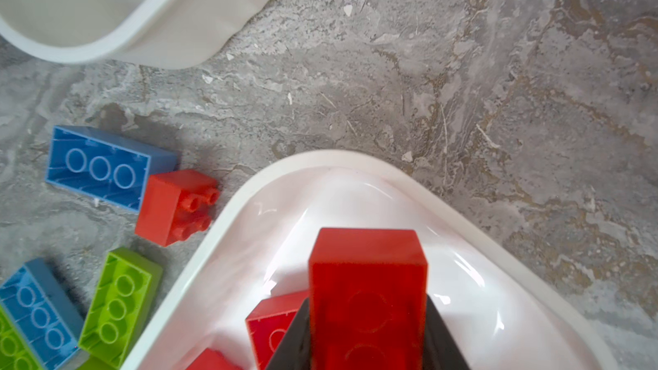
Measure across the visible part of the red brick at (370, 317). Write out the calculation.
Physical size ~ 3.1 cm
Edge pixels: (310, 317), (425, 317)
Apparent size = 425 - 310 = 115 px
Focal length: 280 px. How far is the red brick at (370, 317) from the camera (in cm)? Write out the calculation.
Distance = focal length * physical size / apparent size = 280 * 3.1 / 115 = 7.5 cm
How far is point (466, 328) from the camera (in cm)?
15.5
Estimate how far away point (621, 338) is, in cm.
15.1
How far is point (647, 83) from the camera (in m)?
0.144
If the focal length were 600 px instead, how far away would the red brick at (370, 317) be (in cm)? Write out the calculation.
Distance = focal length * physical size / apparent size = 600 * 3.1 / 115 = 16.2 cm
